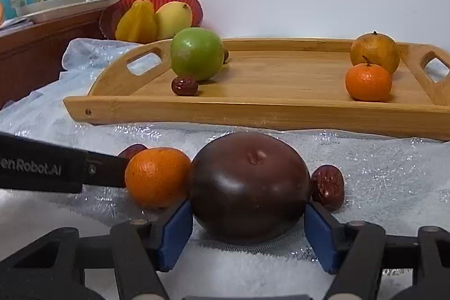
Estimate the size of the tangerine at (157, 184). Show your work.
Physical size ~ 3.2 cm
Edges: (157, 147), (157, 208)
Apparent size = 208 - 147 = 61 px
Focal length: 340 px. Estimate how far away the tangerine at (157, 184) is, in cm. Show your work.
Depth = focal length * physical size / apparent size = 340 * 3.2 / 61 = 17.8 cm
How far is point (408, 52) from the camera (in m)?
0.41
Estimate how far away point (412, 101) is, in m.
0.28
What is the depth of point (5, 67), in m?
0.44
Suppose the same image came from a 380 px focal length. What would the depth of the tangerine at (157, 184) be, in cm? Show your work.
Depth = focal length * physical size / apparent size = 380 * 3.2 / 61 = 19.9 cm
